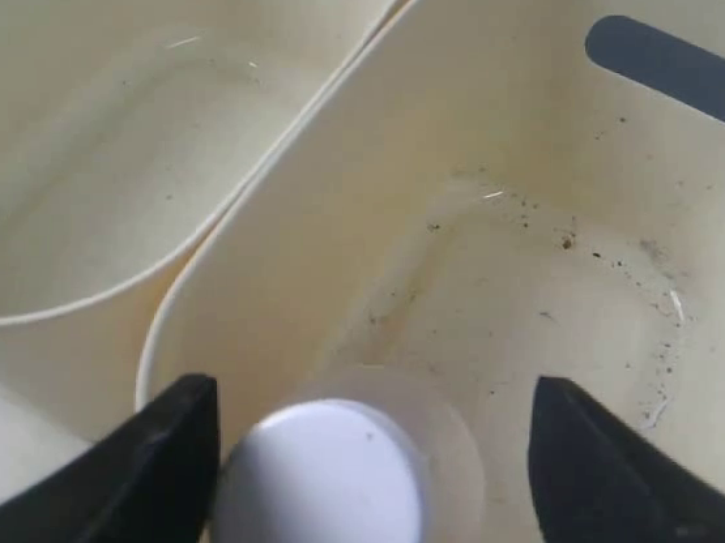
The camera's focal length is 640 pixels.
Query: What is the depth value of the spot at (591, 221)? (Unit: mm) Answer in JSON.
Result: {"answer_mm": 321}
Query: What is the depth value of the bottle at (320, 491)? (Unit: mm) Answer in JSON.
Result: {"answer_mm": 100}
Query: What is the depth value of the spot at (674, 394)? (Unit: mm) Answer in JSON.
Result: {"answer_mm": 281}
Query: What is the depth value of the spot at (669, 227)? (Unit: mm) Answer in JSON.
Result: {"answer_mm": 300}
